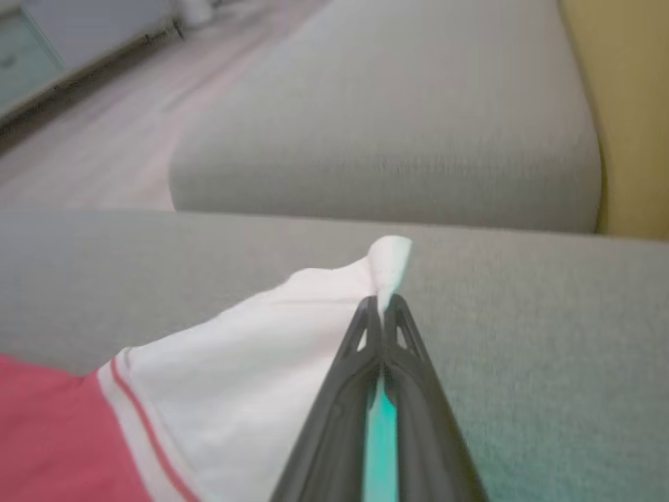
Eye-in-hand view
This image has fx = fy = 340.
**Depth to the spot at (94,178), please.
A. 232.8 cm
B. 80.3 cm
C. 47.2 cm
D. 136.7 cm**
D. 136.7 cm

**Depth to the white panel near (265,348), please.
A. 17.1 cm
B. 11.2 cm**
A. 17.1 cm

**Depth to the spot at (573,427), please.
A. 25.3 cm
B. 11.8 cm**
B. 11.8 cm

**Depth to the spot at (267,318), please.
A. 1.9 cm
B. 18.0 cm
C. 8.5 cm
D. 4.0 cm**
B. 18.0 cm

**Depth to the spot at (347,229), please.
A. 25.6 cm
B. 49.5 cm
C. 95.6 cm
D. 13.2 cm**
A. 25.6 cm

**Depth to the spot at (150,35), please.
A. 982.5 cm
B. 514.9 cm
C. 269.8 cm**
C. 269.8 cm

